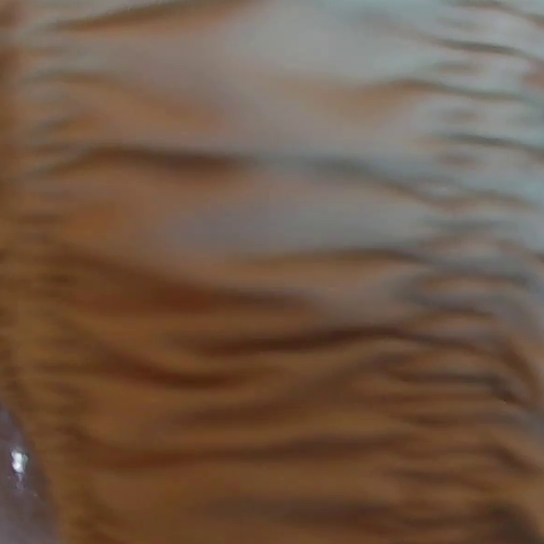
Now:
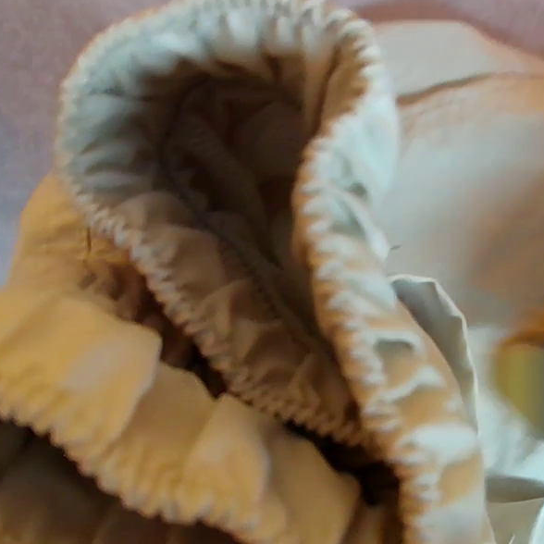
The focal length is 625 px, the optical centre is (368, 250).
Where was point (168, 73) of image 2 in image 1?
moved
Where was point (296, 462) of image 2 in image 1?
moved
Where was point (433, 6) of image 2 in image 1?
out of view
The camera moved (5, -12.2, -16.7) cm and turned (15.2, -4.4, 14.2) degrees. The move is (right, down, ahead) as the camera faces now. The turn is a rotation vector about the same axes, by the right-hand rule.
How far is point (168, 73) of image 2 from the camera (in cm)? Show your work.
Same point in image 1: it moved, so can't triangulate
Estimated depth ≈ 7.3 cm
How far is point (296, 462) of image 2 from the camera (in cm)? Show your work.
Same point in image 1: it moved, so can't triangulate
Estimated depth ≈ 6.2 cm
